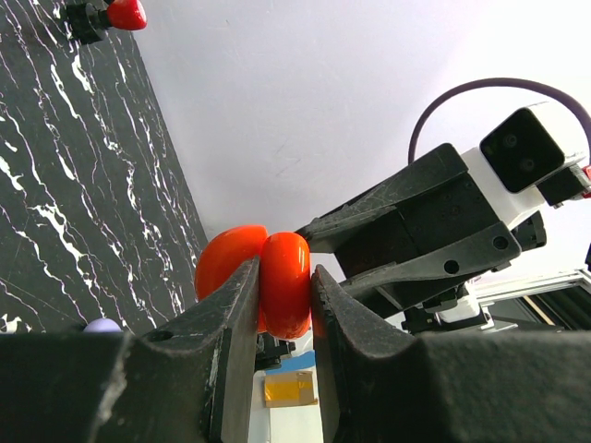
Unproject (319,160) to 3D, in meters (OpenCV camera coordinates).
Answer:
(0.065, -0.133, 0.754)

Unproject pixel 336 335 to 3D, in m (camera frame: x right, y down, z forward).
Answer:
(0.010, 0.024, 0.078)

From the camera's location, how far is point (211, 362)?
0.201 ft

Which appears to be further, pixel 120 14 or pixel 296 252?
pixel 120 14

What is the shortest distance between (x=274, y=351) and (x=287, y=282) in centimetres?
47.4

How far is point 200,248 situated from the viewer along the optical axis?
0.721m

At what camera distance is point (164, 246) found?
0.538m

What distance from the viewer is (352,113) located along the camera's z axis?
2.324ft

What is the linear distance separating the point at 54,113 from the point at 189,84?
14.25 inches

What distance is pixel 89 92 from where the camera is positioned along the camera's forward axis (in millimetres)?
409

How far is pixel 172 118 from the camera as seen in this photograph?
0.676 m

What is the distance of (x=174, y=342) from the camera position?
0.069m

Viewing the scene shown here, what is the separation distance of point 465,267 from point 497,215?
0.045 meters

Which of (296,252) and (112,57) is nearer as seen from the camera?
(296,252)

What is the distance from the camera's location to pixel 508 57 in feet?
2.187

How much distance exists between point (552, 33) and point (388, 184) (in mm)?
689

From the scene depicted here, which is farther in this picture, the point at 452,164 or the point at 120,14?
the point at 120,14
